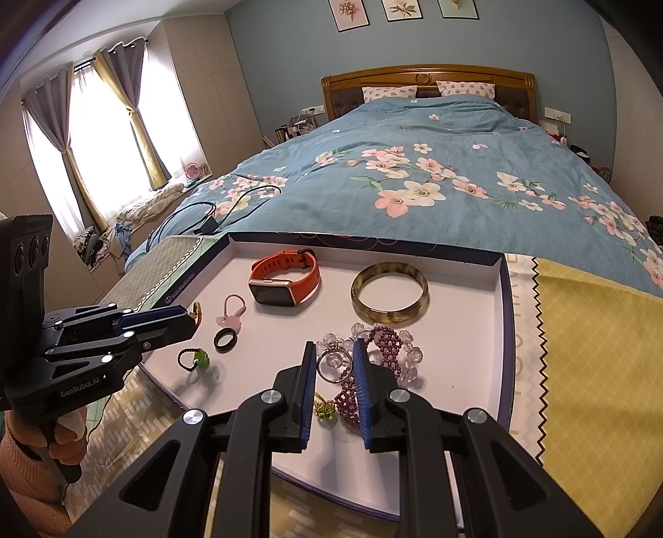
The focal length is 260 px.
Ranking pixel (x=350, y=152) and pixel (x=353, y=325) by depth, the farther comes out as pixel (x=350, y=152).
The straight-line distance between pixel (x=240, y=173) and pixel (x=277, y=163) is 17.2 centimeters.
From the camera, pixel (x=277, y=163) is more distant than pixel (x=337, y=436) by 89.8 centimeters.
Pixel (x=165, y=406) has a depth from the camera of 16.2 centimeters.
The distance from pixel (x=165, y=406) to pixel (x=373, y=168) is 58.0 centimeters.
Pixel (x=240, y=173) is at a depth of 100.4 centimeters.
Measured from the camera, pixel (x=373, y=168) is 53.8 centimeters away.
